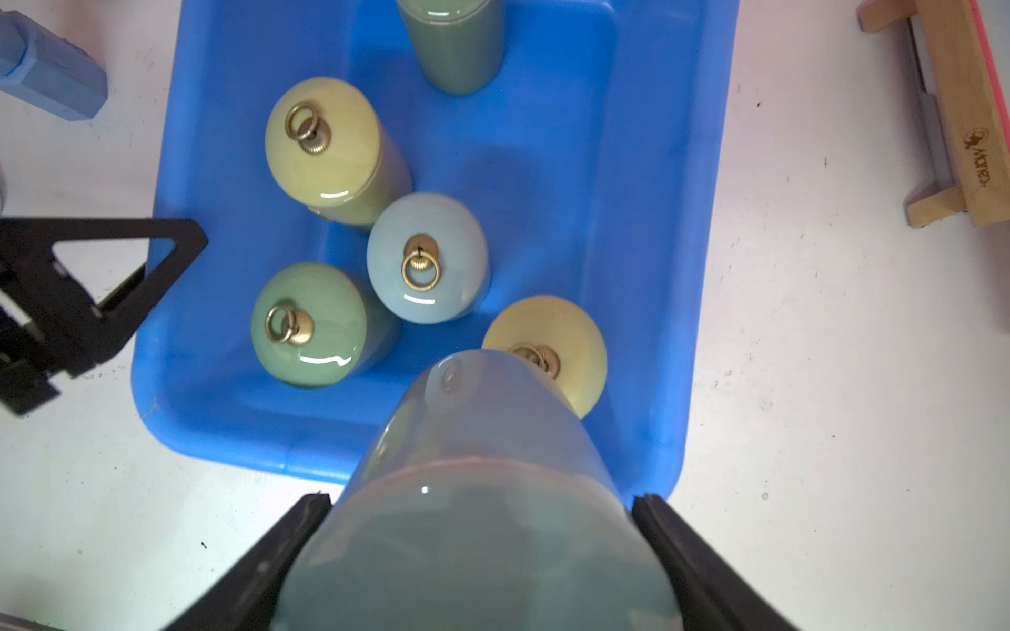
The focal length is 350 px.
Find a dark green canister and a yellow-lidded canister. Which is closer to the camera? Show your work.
Dark green canister: at (453, 50), depth ~ 27.1 cm
Yellow-lidded canister: at (569, 338), depth ~ 21.5 cm
Comparison: 21.5 < 27.1
Answer: yellow-lidded canister
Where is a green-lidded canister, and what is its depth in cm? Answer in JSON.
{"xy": [309, 325], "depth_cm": 23.0}
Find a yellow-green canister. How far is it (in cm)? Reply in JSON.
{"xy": [322, 142], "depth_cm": 23.1}
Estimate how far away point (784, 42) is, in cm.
30.1
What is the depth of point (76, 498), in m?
0.341
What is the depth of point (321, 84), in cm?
22.6
